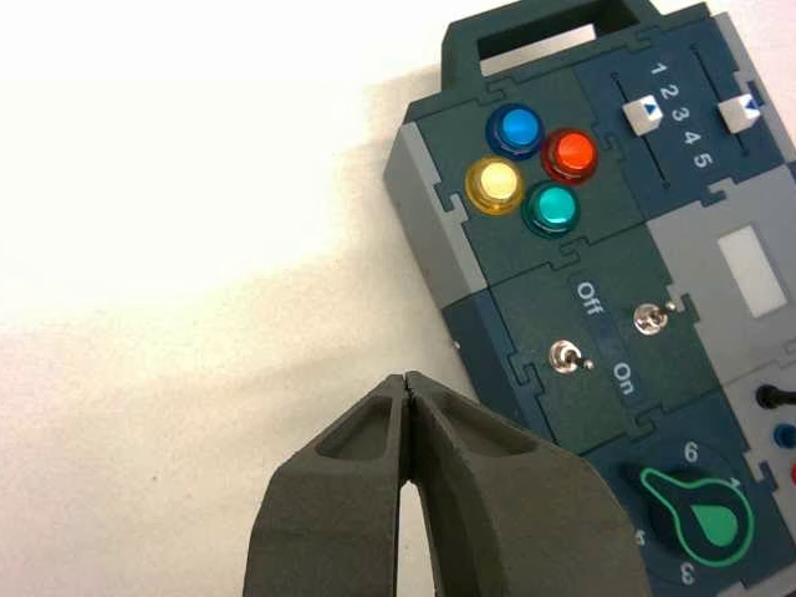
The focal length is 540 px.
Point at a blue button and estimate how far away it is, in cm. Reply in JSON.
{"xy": [513, 127], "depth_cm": 29.2}
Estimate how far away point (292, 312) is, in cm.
36.3
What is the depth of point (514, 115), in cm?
29.3
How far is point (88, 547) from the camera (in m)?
0.331
